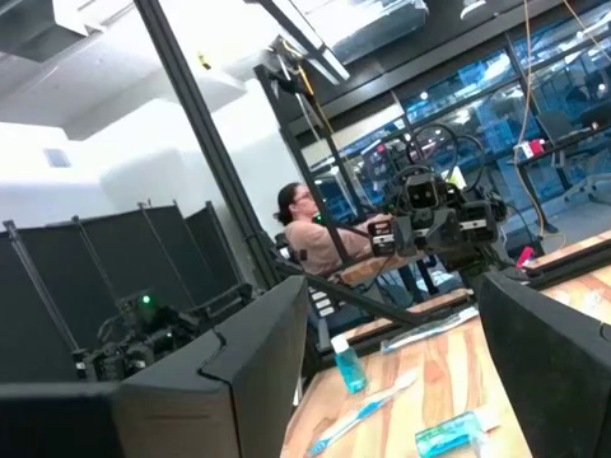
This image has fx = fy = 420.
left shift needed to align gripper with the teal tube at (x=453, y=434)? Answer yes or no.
No
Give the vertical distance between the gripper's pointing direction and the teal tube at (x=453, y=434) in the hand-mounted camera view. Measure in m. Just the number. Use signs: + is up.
-0.308
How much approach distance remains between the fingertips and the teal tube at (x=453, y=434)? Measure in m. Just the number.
0.240
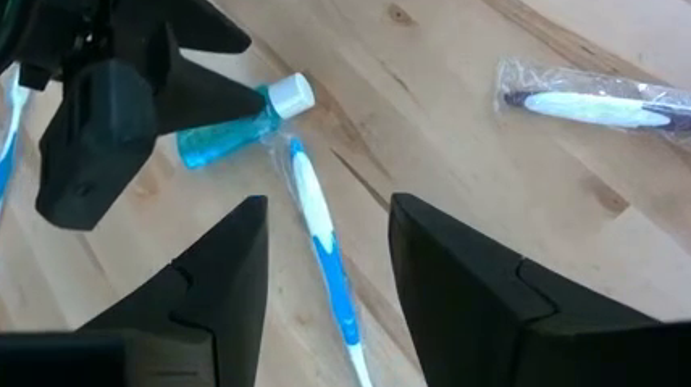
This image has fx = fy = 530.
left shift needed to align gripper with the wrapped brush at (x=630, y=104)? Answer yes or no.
No
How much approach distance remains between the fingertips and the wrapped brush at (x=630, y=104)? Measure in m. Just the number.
0.138
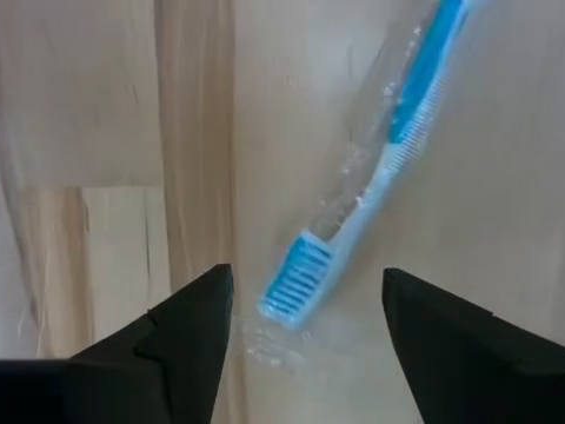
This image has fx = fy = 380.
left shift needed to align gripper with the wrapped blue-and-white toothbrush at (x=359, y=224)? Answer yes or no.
No
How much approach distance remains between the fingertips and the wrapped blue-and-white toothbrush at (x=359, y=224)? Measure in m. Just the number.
0.011
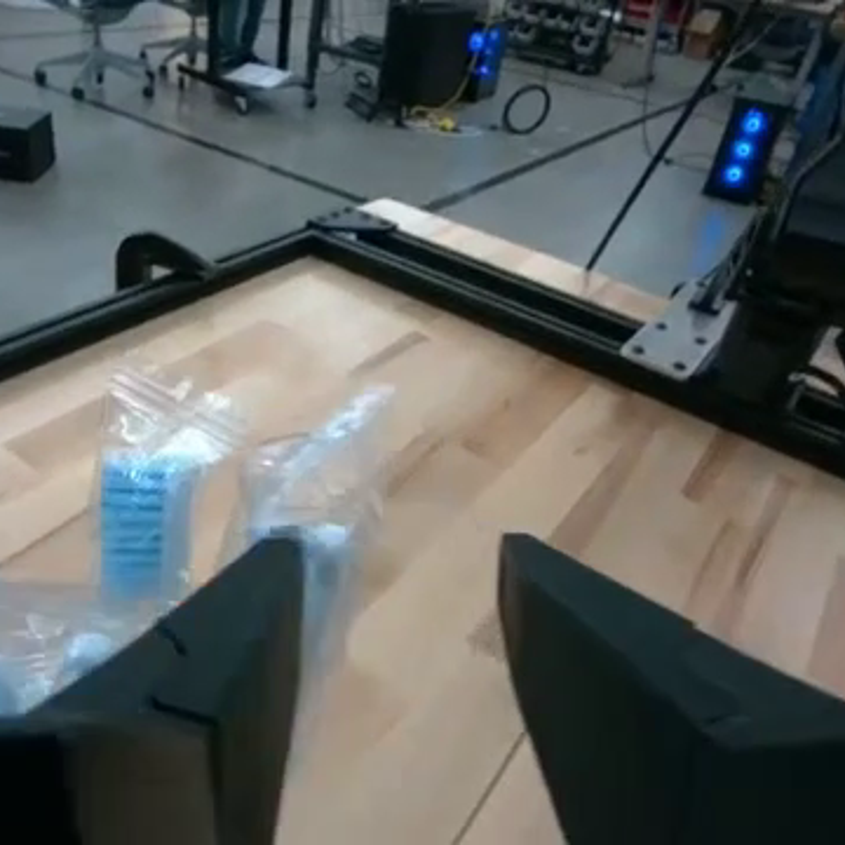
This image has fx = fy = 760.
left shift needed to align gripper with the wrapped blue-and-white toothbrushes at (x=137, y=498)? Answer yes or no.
Yes
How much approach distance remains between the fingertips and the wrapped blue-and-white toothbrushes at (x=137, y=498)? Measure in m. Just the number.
0.061
